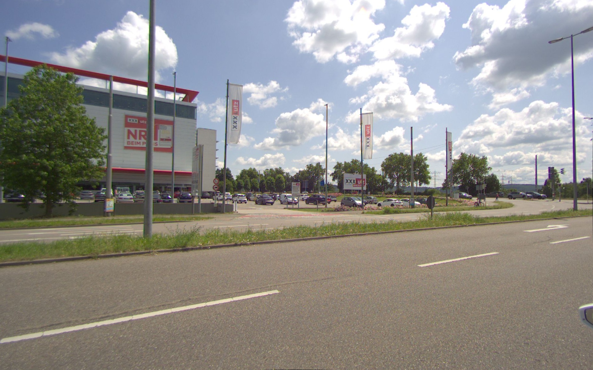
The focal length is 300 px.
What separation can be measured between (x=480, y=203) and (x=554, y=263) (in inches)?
1476

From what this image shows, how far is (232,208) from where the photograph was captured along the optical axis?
27766mm

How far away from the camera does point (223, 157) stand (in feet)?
86.5

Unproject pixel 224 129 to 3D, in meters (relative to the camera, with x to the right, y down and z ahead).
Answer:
(-6.50, -4.80, 26.44)

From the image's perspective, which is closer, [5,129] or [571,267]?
[571,267]

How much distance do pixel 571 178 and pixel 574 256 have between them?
775 inches

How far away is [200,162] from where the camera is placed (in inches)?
1012

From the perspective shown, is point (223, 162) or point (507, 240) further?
point (223, 162)

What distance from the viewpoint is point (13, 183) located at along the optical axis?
829 inches

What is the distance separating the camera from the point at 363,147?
34.9 metres

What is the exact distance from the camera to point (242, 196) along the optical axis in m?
50.9

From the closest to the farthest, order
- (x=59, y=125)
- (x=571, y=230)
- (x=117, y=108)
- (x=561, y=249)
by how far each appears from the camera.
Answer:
(x=561, y=249)
(x=571, y=230)
(x=59, y=125)
(x=117, y=108)

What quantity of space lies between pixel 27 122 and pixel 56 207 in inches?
347

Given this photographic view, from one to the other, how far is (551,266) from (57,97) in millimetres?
27169

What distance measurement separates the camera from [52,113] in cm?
1945

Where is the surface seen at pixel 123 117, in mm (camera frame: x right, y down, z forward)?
(-42750, -16441, 73948)

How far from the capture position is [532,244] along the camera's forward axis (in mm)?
8077

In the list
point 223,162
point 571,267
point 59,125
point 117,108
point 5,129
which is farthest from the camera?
point 117,108

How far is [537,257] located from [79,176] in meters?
27.0

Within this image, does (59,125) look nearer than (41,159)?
No

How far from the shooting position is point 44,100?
2030cm

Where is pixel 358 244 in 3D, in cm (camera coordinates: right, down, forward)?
(154, 144, 787)

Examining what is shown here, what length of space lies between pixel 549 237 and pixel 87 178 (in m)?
26.7
